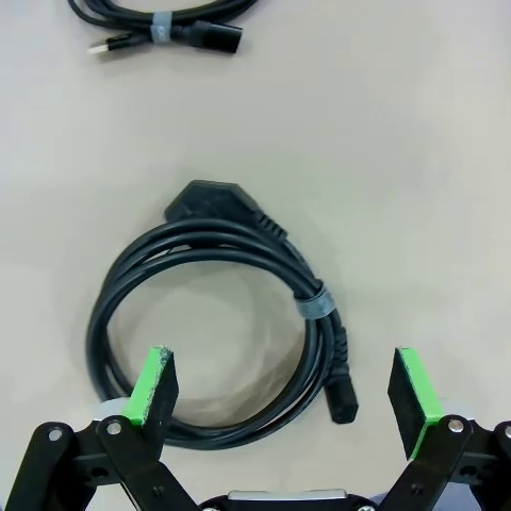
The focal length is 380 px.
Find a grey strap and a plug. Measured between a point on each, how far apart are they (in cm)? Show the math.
Grey strap: at (315, 308), depth: about 20.9 cm
Plug: at (204, 199), depth: about 20.6 cm
Difference in the image plane: about 8.5 cm
Depth difference = 20.9 - 20.6 = 0.3 cm
Distance = sqrt(difference in the image plane^2 + depth difference^2) = sqrt(8.5^2 + 0.3^2) = 8.5 cm
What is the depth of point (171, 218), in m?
0.213
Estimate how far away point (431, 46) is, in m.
0.244
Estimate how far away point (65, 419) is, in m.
0.227
